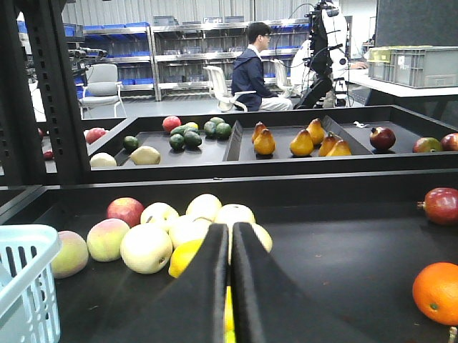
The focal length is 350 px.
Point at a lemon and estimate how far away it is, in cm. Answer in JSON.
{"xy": [184, 253], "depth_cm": 56.8}
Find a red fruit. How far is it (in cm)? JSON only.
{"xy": [439, 205], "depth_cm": 68.6}
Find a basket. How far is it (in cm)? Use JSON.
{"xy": [29, 246], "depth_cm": 46.4}
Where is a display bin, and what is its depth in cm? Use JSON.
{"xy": [177, 166], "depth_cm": 92.9}
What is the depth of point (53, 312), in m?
0.453
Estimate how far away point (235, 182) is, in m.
0.819
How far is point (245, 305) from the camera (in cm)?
7.8
